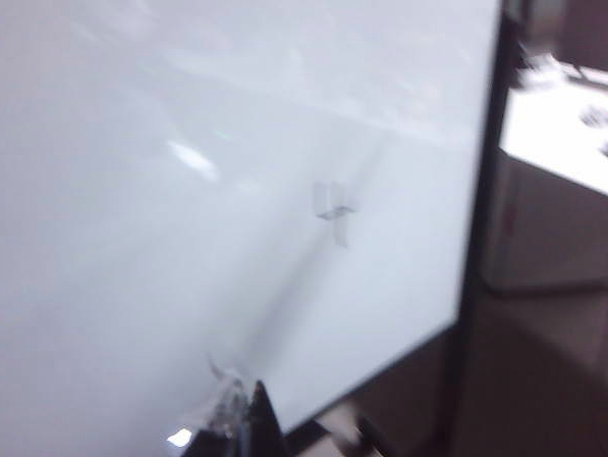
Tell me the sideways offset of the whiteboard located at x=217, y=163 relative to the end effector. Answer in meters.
left by 0.059 m

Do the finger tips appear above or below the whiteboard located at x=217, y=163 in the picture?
below

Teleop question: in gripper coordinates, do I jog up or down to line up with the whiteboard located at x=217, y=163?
down

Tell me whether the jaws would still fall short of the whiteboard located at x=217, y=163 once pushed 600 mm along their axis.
no

